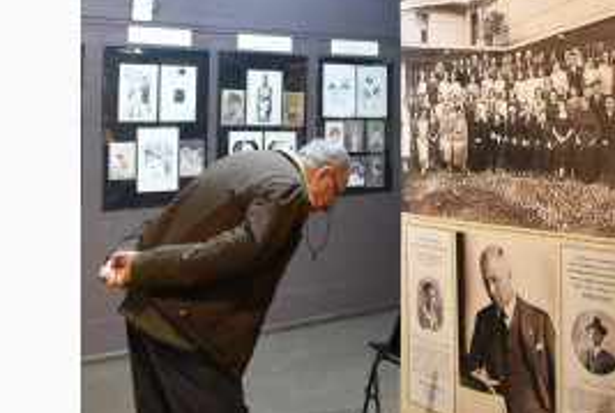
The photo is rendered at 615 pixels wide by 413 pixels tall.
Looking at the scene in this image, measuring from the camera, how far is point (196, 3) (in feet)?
22.6

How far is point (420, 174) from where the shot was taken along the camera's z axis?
3.42 meters

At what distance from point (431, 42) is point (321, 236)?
4.41 metres

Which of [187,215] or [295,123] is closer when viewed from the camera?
[187,215]

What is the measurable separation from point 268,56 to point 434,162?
407 centimetres

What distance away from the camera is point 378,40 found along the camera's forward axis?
7.81m

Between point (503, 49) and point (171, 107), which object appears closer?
point (503, 49)

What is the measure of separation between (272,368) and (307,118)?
206cm

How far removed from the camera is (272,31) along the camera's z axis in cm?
726

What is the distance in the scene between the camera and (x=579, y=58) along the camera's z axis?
8.86 ft

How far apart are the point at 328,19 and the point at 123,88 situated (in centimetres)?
182

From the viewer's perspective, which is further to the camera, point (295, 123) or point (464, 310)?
point (295, 123)

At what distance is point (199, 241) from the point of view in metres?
3.00

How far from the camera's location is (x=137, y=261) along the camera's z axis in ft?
9.43

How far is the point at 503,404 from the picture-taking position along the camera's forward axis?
123 inches

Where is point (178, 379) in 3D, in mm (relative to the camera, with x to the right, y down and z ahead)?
(-386, 527, 2995)

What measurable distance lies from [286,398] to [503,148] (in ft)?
9.92

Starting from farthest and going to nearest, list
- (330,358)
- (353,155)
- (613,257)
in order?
1. (353,155)
2. (330,358)
3. (613,257)

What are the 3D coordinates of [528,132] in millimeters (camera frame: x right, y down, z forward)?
(697, -234, 2918)

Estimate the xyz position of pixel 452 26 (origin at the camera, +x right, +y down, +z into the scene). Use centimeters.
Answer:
(49, -62, 318)

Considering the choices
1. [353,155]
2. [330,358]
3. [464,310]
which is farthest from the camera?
[353,155]

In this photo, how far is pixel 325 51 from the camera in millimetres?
7540

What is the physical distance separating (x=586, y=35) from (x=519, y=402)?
1.22m
